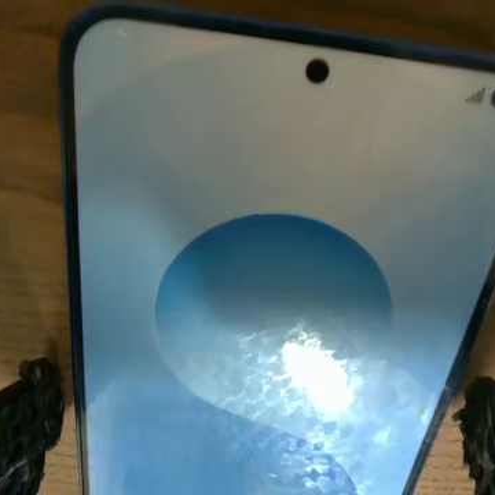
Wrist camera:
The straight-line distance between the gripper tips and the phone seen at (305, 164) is 0.05 m.
